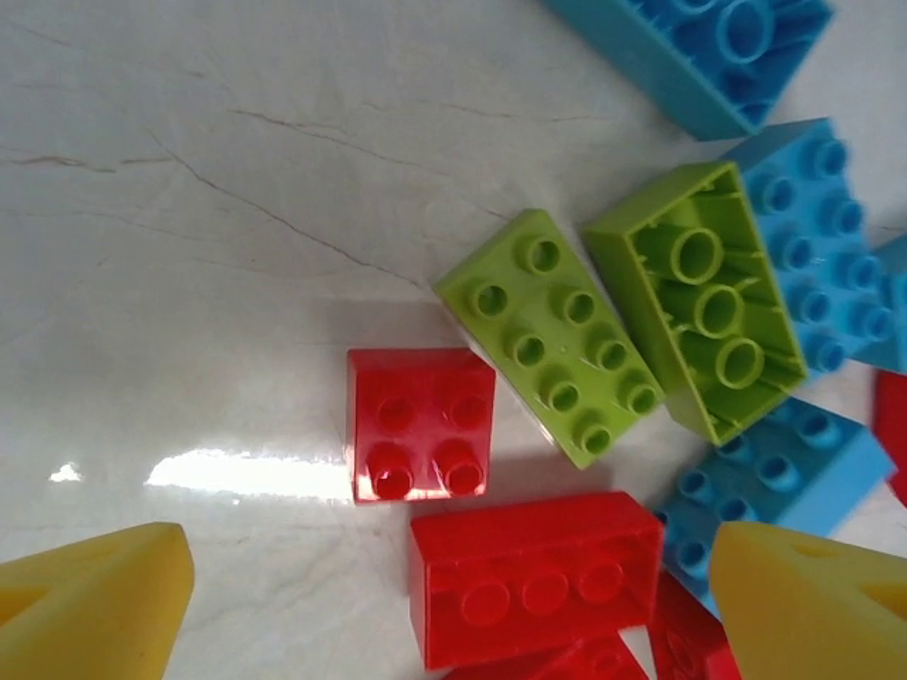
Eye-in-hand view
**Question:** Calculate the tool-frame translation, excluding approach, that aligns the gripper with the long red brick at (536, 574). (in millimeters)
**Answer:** To line the gripper up with the long red brick at (536, 574) in its own frame, it should move 22mm to the right and 41mm down.

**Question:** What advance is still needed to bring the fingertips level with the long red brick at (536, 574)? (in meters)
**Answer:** Projected onto the approach axis, the distance from the fingertips to the long red brick at (536, 574) comes to 0.031m.

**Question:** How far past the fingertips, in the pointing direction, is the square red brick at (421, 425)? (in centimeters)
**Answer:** The approach depth from the fingertips to the square red brick at (421, 425) is about 3.5cm.

